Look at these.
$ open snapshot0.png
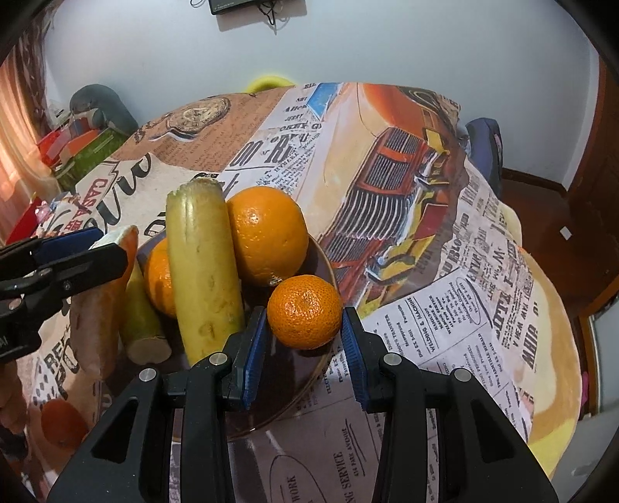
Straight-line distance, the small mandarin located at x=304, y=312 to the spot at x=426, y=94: 17 inches.
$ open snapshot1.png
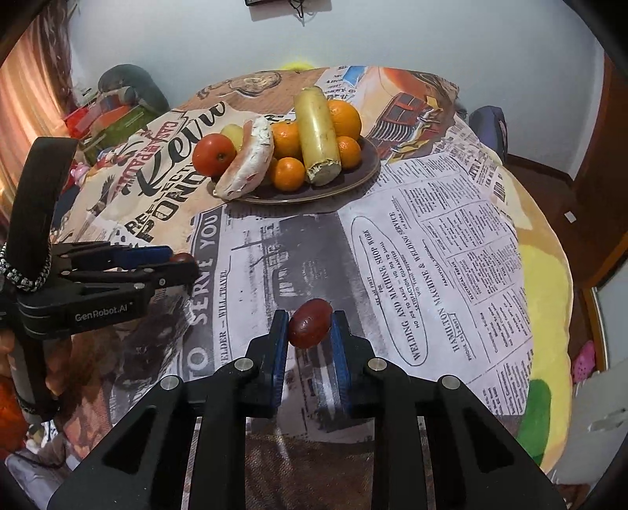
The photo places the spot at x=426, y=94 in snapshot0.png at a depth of 12 inches.
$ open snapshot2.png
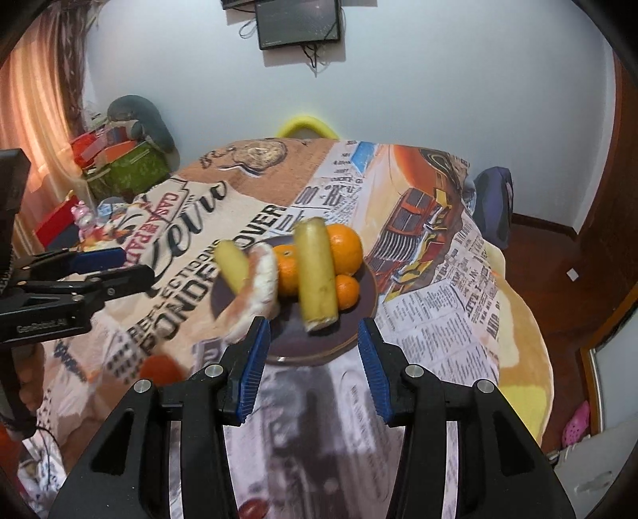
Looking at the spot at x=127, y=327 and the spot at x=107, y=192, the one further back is the spot at x=107, y=192.
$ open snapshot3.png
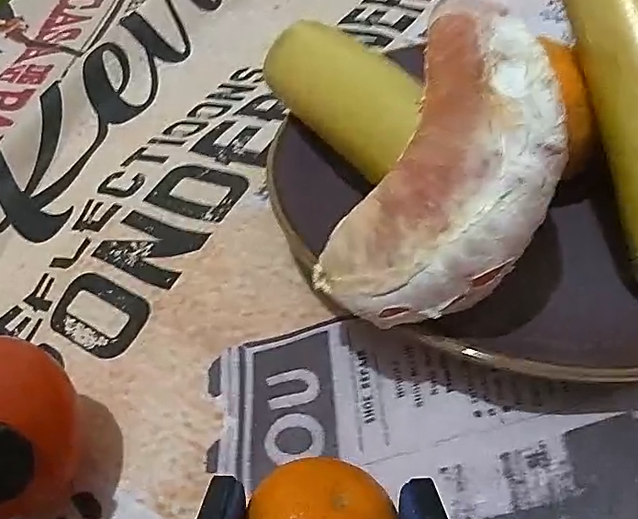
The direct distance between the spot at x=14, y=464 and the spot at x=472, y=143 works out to 5 inches.
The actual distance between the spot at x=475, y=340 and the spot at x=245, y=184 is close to 5 inches.
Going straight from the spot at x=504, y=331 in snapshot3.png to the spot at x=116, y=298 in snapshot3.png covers 5 inches.
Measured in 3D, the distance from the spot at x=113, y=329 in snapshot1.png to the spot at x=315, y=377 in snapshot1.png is 7 inches.
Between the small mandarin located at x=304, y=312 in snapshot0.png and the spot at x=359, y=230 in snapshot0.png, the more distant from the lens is the spot at x=359, y=230 in snapshot0.png.
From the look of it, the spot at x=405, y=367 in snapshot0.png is 3 inches from the camera.
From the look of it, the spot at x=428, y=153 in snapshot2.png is 19 inches from the camera.
